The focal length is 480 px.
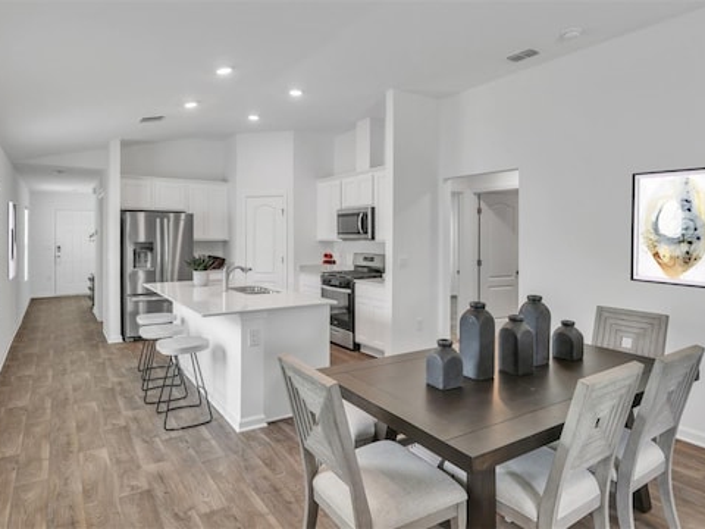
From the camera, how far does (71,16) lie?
2.30m

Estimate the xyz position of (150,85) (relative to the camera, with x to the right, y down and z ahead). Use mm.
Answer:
(-1590, -1403, 3735)

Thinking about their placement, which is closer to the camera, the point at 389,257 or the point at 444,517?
the point at 444,517

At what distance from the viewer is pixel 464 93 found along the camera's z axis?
4795 mm

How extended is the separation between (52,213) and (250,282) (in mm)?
6648

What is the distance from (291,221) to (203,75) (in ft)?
10.3

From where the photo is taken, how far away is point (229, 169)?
715cm

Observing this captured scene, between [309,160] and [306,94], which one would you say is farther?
[309,160]

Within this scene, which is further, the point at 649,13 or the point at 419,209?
the point at 419,209

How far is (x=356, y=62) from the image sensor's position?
3945 mm

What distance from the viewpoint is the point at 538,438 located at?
5.34 ft

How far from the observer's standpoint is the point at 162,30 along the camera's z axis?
267cm

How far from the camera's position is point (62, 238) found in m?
10.8

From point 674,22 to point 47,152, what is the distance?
21.8 ft

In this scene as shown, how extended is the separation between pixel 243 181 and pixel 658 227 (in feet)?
16.9

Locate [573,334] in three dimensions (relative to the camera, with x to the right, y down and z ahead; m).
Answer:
(1.13, 0.36, 2.47)

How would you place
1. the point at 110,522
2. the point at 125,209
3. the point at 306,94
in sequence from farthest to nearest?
the point at 125,209
the point at 306,94
the point at 110,522

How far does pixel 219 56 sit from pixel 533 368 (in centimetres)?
282

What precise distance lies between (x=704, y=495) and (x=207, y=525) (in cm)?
260

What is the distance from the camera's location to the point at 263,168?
6813mm

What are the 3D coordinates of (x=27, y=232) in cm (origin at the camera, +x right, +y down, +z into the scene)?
(-663, -64, 962)

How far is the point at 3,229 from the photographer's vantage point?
214 inches

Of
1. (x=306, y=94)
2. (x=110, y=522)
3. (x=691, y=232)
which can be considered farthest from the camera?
(x=306, y=94)
